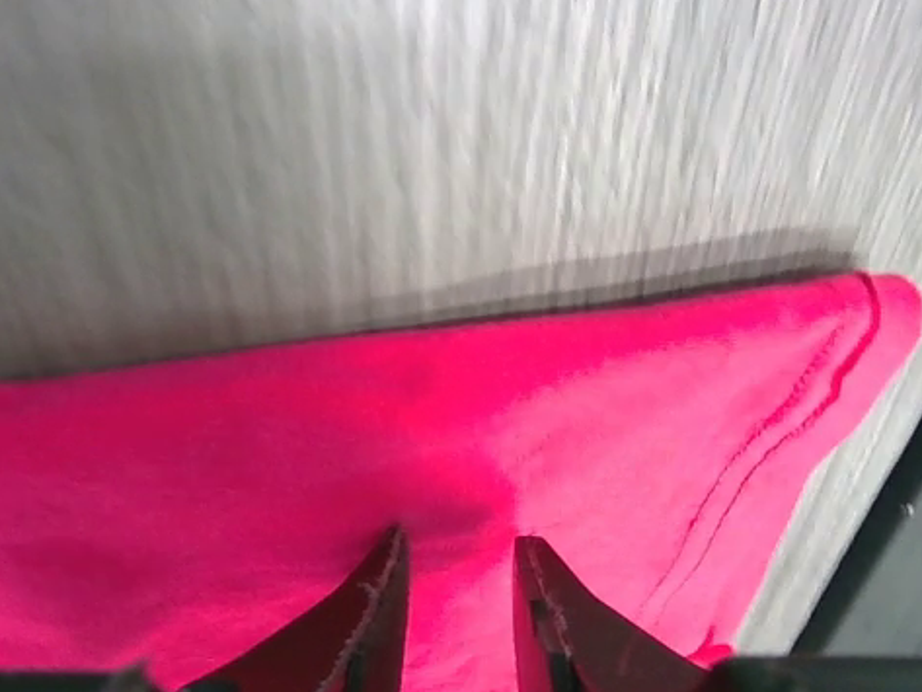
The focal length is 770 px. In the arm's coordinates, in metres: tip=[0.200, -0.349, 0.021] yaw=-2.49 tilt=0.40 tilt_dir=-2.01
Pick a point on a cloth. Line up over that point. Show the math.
Cloth: at (153, 513)
Spot straight below the gripper: (464, 544)
Error right in the image ≈ -0.052 m
Error up in the image ≈ 0.028 m
Image right, in the arm's axes = (cos(yaw), sin(yaw)) = (cos(-2.49), sin(-2.49)) = (-0.795, -0.606)
Image up, in the arm's axes = (-sin(yaw), cos(yaw)) = (0.606, -0.795)
Move = error right × image right + error up × image up = -0.052 × (-0.795, -0.606) + 0.028 × (0.606, -0.795) = (0.058, 0.009) m
New position = tip + move = (0.200, -0.349) + (0.058, 0.009) = (0.258, -0.340) m
Length of the move = √(0.058² + 0.009²) = 0.059 m
Already lined up (within 0.02 m)? 0.059 ≥ 0.02, so no
